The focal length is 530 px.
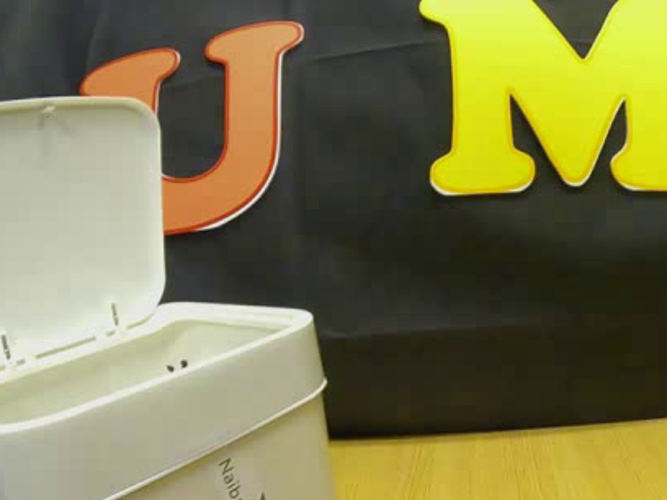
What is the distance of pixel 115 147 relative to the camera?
0.362 metres

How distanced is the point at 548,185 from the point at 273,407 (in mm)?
408

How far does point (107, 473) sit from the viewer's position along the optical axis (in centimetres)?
16.9

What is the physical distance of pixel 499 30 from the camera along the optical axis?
0.520 m

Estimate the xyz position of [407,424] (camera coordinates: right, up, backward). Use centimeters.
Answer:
(8.5, -23.7, -59.3)

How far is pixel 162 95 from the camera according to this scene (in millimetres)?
612

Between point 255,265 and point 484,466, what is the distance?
360 millimetres

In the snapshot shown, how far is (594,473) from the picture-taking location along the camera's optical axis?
0.446m

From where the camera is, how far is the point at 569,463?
1.563 ft

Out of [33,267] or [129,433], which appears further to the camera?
[33,267]

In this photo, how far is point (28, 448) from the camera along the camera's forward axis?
155 millimetres

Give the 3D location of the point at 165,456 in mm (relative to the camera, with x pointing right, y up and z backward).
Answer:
(-71, -87, -187)

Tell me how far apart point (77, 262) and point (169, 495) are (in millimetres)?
221

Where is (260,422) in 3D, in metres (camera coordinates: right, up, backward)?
(-0.036, -0.086, -0.225)

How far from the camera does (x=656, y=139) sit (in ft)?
1.591

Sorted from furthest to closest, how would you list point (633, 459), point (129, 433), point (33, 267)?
point (633, 459), point (33, 267), point (129, 433)

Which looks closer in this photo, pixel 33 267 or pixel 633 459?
pixel 33 267

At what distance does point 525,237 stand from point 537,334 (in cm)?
12.3

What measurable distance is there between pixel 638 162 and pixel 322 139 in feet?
1.112

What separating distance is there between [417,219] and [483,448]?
307 mm

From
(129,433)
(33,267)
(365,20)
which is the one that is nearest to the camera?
(129,433)

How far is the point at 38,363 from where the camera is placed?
0.304 metres
